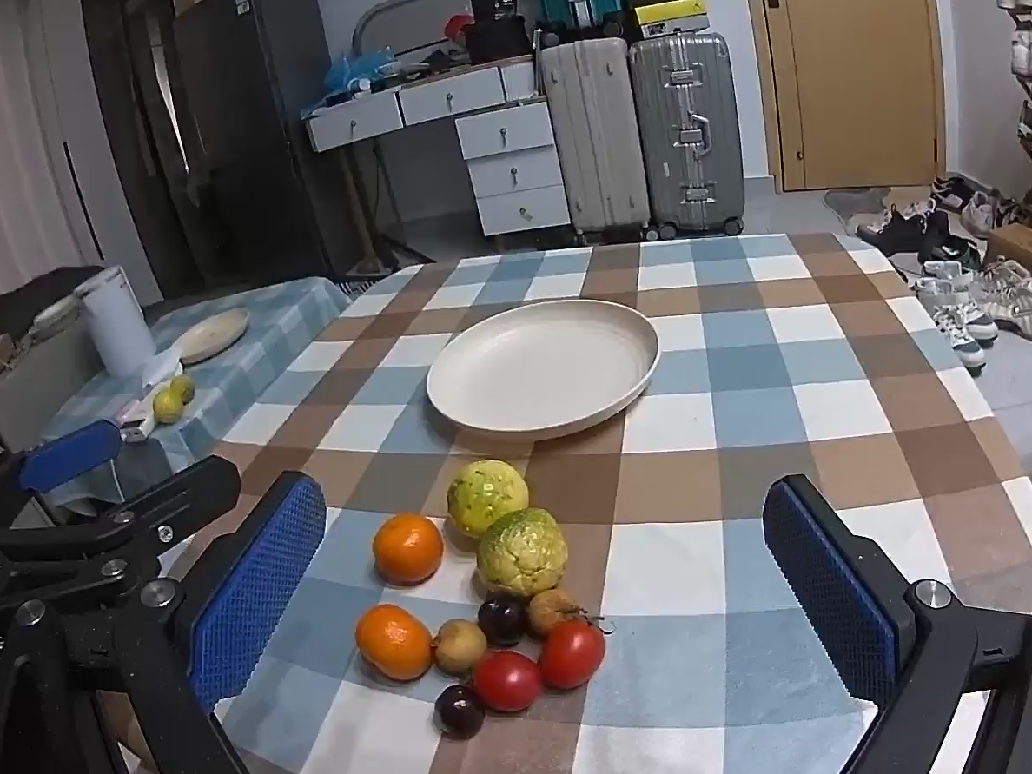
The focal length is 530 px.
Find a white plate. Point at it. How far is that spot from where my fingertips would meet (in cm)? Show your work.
Where the fingertips would meet: pixel (549, 477), depth ≈ 12.9 cm
White plate: pixel (551, 368), depth ≈ 47.1 cm
Ahead = object depth − fingertip depth = 47.1 − 12.9 = 34.2 cm
Right of the fingertips ≈ 0.5 cm
Down from the fingertips ≈ -0.3 cm
Straight-line distance = √(ahead² + right² + down²) = √(34.2² + 0.5² + (-0.3)²) = 34.2 cm
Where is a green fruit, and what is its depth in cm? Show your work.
Pixel: (487, 490)
Edge pixels: (450, 514), (518, 473)
Size in the image = √((518 − 450)² + (514 − 473)²) = 79 px
Actual size ≈ 4.7 cm
Distance = focal length × actual size ÷ size in the image = 530 × 4.7 ÷ 79 = 31.5 cm
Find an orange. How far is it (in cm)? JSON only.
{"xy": [391, 638], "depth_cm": 21.8}
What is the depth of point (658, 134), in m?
1.791
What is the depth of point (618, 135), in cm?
182.6
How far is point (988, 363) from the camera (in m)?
0.938
